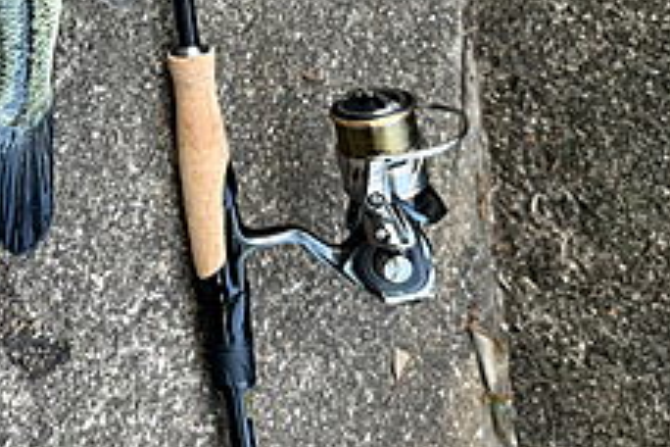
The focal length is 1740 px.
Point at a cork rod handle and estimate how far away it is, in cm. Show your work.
Pixel: (201, 157)
Edges: (195, 54), (210, 274)
Apparent span = √((210 - 195)² + (274 - 54)²) = 221 px
True span ≈ 11.0 cm
Distance from the camera = focal length × true span / apparent span = 1740 × 11.0 / 221 = 86.6 cm
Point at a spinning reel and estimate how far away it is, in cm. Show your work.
Pixel: (377, 198)
Edges: (351, 280), (409, 95)
Apparent span = √((409 - 351)² + (280 - 95)²) = 194 px
True span ≈ 9.9 cm
Distance from the camera = focal length × true span / apparent span = 1740 × 9.9 / 194 = 88.8 cm
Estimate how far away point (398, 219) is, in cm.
89.1
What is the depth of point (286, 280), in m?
0.94
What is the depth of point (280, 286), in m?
0.94
